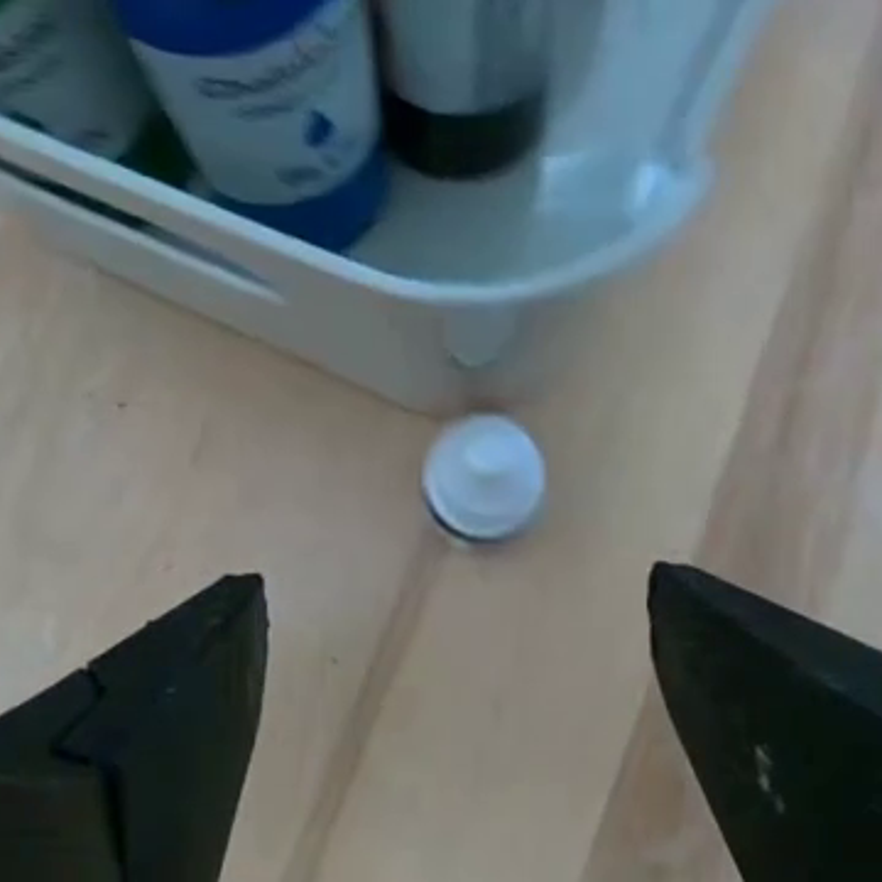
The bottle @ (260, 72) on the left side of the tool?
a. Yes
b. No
a
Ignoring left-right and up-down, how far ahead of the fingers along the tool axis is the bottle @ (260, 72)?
0.7 in
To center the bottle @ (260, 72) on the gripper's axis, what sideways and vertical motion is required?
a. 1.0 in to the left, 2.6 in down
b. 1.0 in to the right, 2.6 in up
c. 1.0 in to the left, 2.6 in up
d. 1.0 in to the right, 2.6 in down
c
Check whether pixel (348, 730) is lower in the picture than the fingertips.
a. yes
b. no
a
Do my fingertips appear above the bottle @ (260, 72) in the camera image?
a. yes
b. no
b
